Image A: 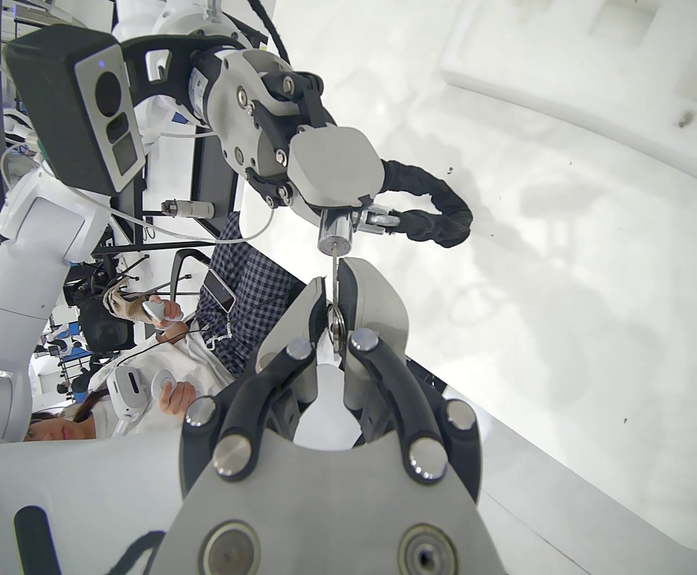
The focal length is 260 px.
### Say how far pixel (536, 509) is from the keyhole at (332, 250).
55.4 inches

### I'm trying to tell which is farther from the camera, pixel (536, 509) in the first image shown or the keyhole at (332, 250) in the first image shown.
pixel (536, 509) in the first image shown

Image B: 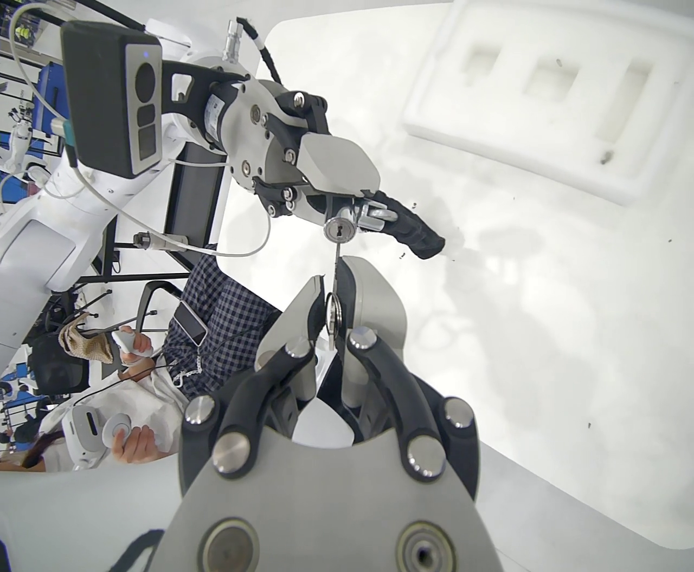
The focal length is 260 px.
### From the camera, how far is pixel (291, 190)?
7.0 inches

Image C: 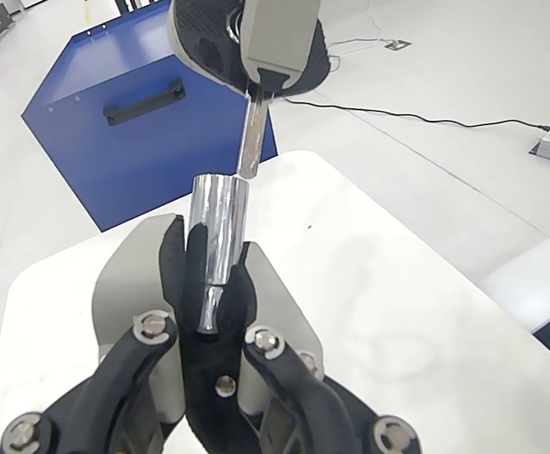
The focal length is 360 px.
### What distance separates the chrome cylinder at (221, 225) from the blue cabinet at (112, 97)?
22.3 inches

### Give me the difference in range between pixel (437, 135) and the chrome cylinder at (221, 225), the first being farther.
63.1 inches

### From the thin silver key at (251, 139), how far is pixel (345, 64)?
101.3 inches

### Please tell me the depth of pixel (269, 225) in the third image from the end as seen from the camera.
24.1 inches

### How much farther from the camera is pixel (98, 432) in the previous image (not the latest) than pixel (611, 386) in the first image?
12.4 inches

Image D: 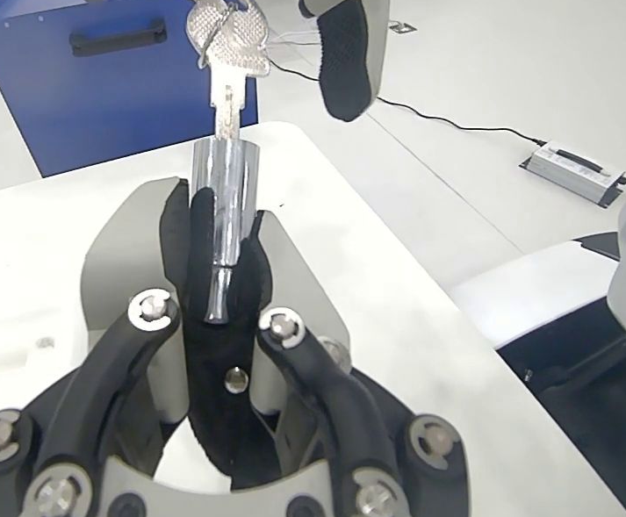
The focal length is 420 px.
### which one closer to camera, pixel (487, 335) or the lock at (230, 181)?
the lock at (230, 181)

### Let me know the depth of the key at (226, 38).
4.8 inches

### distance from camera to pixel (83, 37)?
20.6 inches

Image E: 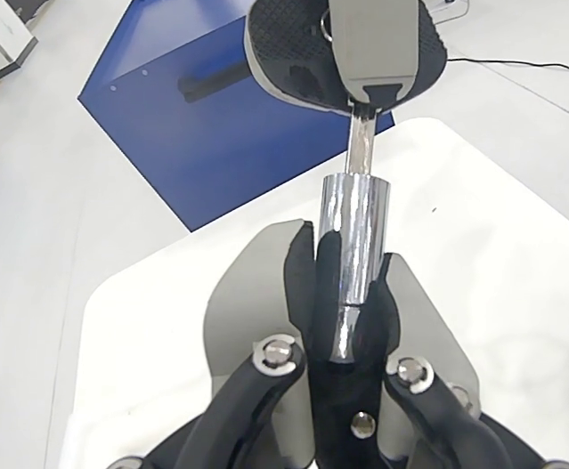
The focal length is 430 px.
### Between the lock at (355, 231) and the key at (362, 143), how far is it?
1.2 inches

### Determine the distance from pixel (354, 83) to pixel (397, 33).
0.7 inches

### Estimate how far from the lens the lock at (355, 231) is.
4.3 inches

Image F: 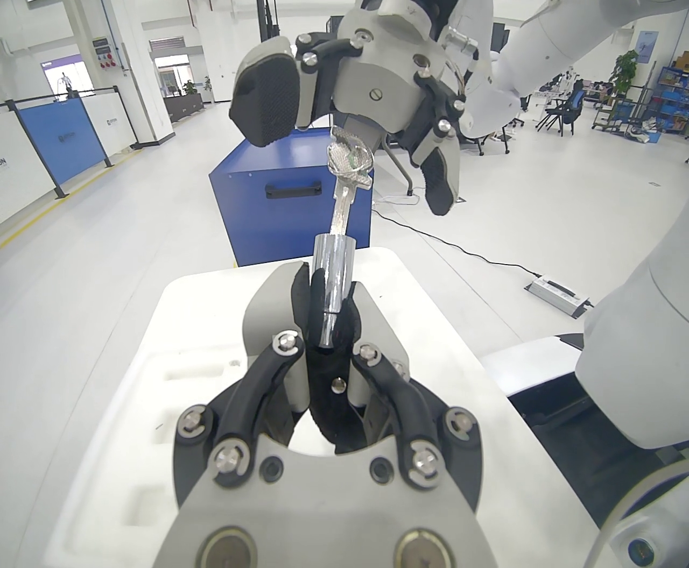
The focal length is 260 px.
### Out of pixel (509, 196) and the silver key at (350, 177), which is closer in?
the silver key at (350, 177)

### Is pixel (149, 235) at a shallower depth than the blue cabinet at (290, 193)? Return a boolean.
false

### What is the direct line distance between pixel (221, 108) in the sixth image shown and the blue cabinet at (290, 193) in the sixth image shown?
294.0 inches

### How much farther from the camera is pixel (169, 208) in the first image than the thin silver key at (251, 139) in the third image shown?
35.9 inches

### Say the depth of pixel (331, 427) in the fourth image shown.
2.9 inches

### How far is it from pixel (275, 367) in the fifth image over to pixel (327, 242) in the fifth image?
1.6 inches

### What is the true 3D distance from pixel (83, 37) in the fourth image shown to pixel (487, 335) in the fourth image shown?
30.4 inches

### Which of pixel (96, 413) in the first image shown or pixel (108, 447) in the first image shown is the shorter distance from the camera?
pixel (108, 447) in the first image shown

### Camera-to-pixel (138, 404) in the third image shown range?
2.8 inches

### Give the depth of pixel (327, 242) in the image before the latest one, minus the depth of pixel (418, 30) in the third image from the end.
-93.6 inches

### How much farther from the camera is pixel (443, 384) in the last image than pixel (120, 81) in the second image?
11.6 inches

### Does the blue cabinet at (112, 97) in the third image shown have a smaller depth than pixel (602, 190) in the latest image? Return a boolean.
true

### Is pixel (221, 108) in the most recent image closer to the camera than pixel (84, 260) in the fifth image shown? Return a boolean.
false

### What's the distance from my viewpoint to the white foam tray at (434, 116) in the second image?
14.0 inches

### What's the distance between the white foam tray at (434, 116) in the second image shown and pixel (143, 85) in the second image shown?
14.0 inches

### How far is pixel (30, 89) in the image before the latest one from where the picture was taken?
185.6 inches

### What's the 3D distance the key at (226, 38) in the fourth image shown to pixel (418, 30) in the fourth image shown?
108.5 inches

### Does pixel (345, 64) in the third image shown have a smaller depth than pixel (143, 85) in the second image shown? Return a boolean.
false

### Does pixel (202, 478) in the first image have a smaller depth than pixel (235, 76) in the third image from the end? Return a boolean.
true

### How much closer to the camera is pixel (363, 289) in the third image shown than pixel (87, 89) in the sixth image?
141.7 inches

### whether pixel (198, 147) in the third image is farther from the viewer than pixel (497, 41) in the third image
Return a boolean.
false

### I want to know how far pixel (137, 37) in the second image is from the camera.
4.1 inches

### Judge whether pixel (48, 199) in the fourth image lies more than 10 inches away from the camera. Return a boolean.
true

